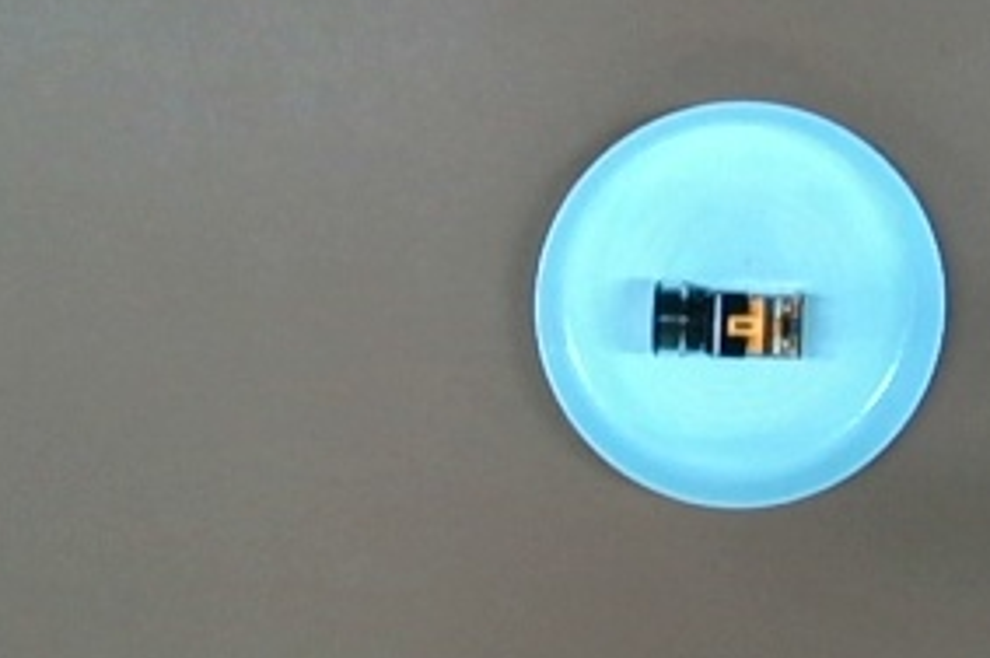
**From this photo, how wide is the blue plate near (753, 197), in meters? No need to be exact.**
0.18 meters

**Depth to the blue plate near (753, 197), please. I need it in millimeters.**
624 millimeters

